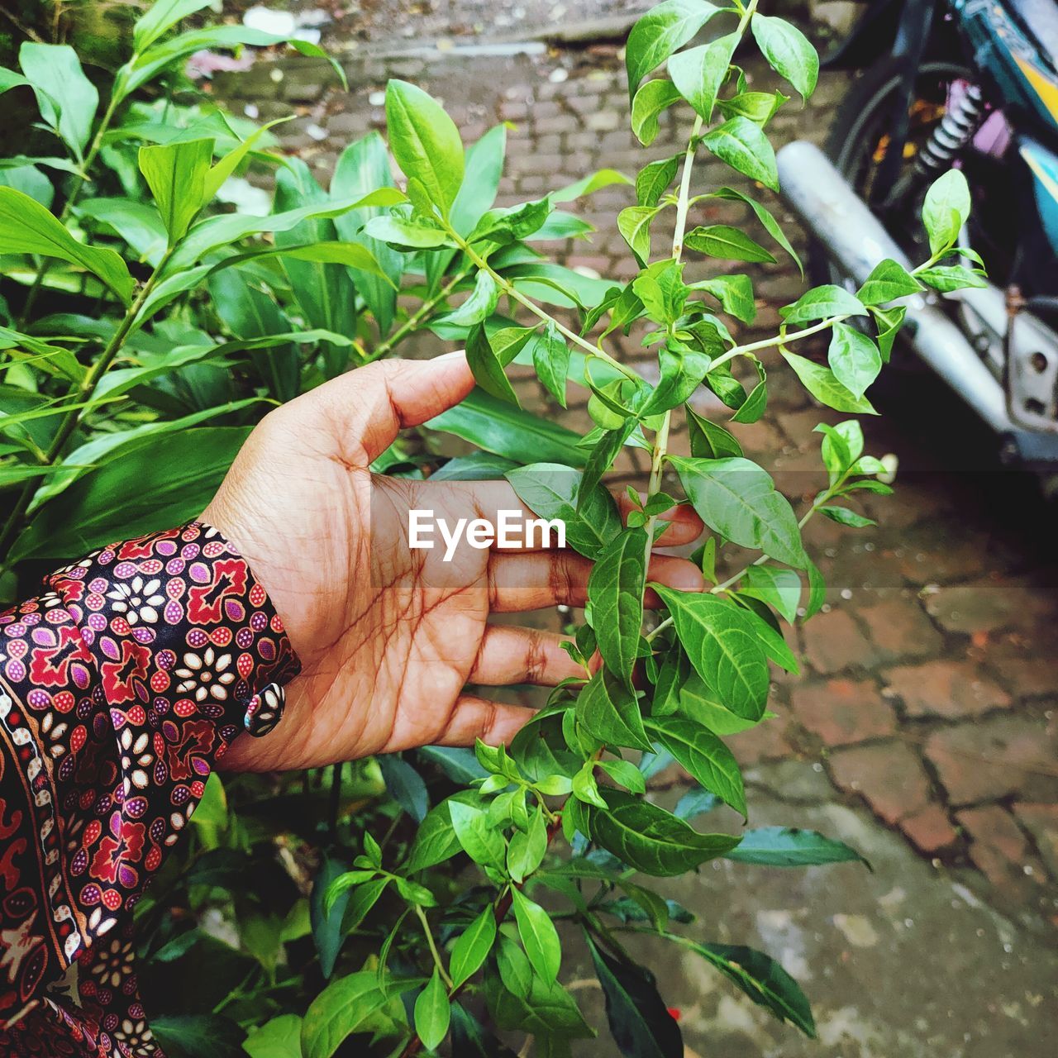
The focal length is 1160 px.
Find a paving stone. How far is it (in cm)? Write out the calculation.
Position in the image: (945, 688)
Edges: (883, 679), (1009, 696)
Apparent size = sqrt((1009 - 883)^2 + (696 - 679)^2) = 127 px
True size ≈ 17.0 cm
Distance from the camera = focal length * true size / apparent size = 1160 * 17.0 / 127 = 155.3 cm
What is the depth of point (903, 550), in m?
1.700
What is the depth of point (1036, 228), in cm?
141.5
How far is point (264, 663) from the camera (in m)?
0.871
